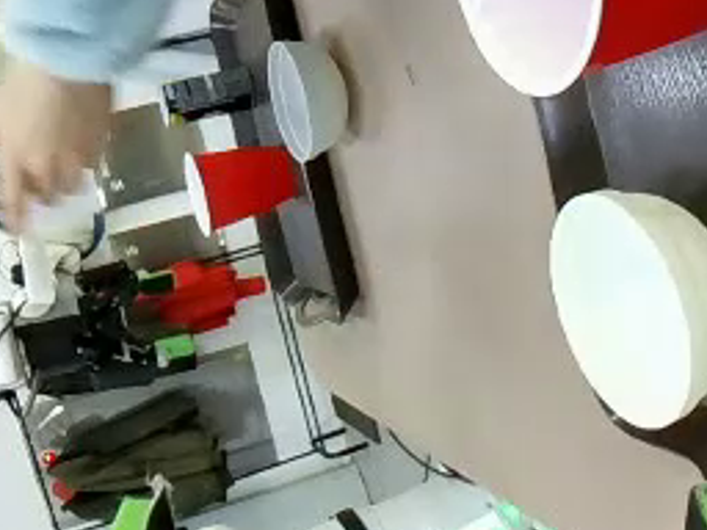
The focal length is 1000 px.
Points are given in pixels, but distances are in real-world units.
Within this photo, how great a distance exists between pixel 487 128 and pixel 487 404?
24.4 centimetres

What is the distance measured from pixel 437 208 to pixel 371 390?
0.379 m

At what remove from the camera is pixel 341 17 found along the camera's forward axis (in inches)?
33.95

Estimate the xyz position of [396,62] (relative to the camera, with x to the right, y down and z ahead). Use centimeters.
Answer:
(3.3, -15.9, 77.3)

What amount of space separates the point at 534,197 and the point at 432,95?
0.144 meters

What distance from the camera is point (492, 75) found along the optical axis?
2.054ft

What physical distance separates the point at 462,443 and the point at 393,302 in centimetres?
15.2

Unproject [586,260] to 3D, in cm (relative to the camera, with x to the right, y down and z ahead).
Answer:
(10.9, -0.2, 45.8)

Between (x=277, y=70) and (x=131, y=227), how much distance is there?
139.47 inches

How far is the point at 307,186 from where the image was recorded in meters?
1.004

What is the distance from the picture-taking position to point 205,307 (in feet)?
14.439

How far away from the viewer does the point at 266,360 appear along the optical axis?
479.9 cm

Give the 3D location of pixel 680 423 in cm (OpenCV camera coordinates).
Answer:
(16.8, 8.3, 49.2)

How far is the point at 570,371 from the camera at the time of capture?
634 mm

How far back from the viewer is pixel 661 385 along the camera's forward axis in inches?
16.77

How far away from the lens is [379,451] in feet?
15.361

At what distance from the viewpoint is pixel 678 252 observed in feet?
1.325
